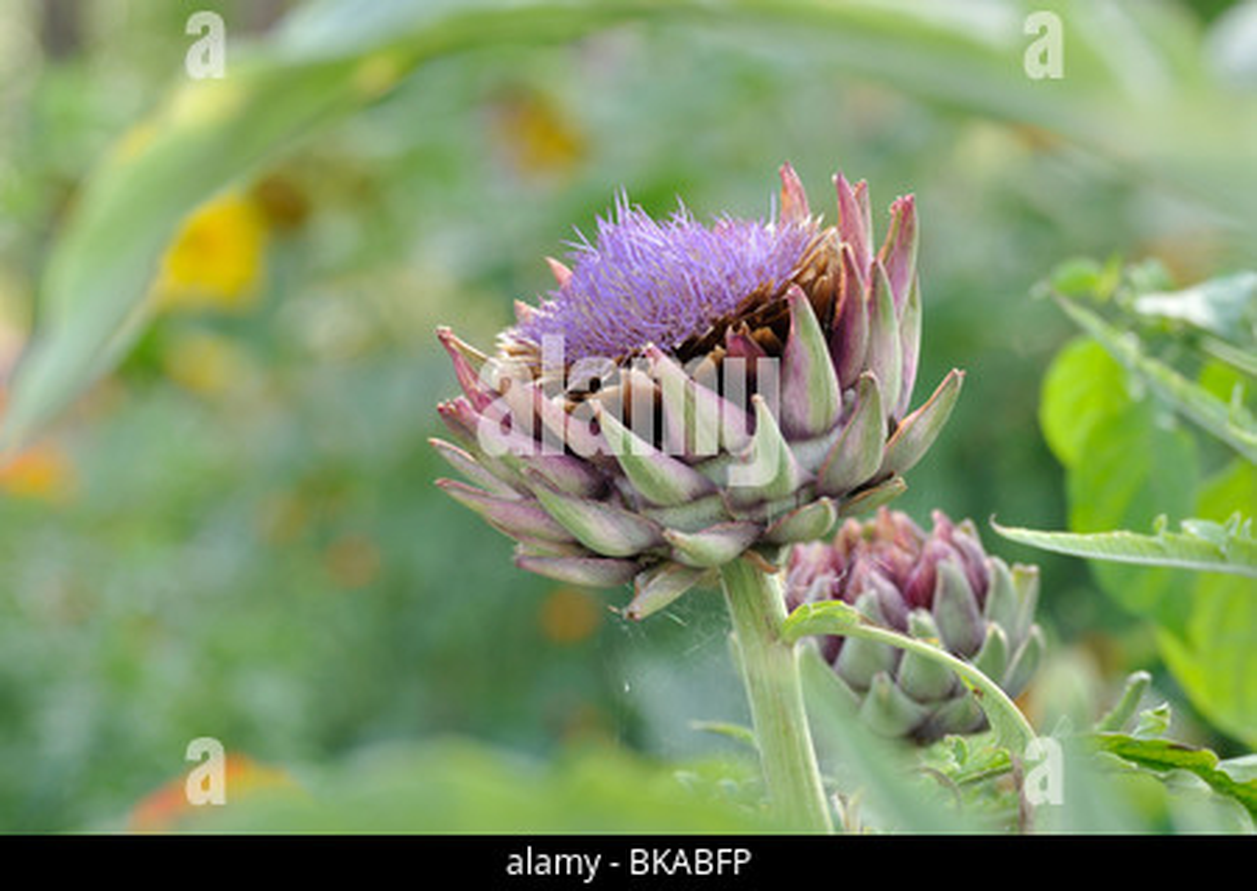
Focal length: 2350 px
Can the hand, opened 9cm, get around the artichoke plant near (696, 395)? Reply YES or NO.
NO
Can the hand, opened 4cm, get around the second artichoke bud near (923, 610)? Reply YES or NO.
NO
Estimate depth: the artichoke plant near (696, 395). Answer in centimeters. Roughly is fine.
About 50cm
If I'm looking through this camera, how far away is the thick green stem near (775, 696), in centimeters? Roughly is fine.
About 50cm
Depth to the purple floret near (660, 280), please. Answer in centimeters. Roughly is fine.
About 53cm
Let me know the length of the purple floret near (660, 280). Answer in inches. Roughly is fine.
About 3in
